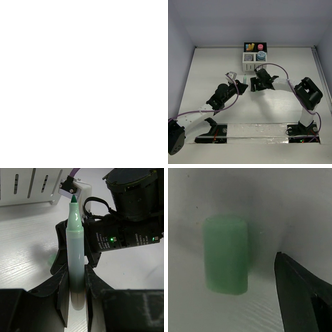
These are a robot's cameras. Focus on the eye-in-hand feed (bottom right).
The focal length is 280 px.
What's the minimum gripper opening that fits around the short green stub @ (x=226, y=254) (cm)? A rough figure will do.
2 cm.
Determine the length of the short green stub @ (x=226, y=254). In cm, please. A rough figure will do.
4 cm.
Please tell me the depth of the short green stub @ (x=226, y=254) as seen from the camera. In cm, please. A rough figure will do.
14 cm.
